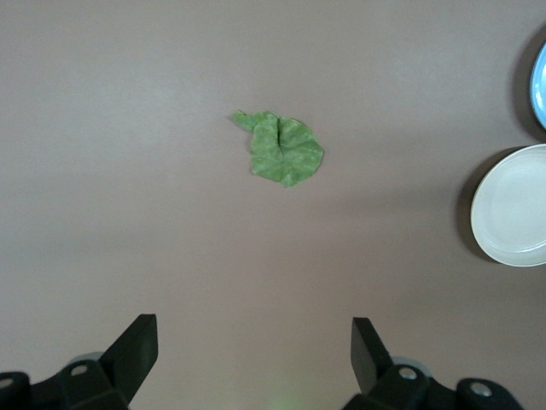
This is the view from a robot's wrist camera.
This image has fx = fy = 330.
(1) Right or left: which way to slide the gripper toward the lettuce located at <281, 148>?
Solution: right
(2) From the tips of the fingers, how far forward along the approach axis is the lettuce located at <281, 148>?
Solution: roughly 35.9 cm
